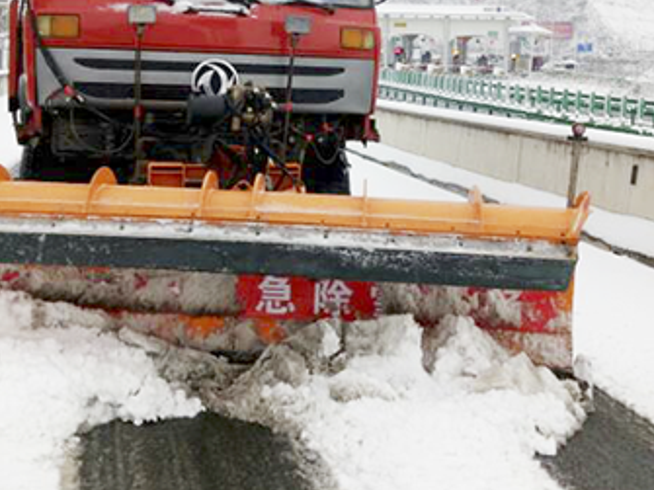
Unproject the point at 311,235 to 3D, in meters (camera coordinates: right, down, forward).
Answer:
(-0.07, -0.04, 3.98)

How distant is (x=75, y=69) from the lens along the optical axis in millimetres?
5102

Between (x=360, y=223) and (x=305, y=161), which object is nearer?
(x=360, y=223)

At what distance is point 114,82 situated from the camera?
516 cm

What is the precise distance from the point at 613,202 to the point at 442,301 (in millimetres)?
4943

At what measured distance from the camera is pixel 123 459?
3706 millimetres

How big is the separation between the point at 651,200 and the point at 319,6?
4.28 m

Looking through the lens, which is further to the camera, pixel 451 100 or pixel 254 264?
pixel 451 100

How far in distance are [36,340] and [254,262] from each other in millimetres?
1159

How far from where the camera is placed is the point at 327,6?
5.46m

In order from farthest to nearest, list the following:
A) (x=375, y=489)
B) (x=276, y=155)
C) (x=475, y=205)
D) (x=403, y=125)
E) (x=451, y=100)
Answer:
(x=451, y=100), (x=403, y=125), (x=276, y=155), (x=475, y=205), (x=375, y=489)

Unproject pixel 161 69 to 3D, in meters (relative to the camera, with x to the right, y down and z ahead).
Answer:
(-0.93, -0.99, 5.16)

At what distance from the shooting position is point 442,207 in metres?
4.22

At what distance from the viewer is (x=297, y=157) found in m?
5.65

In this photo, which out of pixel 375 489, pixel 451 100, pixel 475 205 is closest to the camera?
pixel 375 489

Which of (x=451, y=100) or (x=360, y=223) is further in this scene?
(x=451, y=100)

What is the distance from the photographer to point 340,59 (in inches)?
215

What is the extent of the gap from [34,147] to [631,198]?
5.55 m

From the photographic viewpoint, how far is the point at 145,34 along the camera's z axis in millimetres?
5099

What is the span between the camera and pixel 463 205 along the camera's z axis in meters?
4.30

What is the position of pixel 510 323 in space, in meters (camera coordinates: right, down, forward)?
(0.90, 0.38, 4.60)

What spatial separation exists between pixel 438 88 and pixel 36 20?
36.8 m

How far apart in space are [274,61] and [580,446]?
2674mm
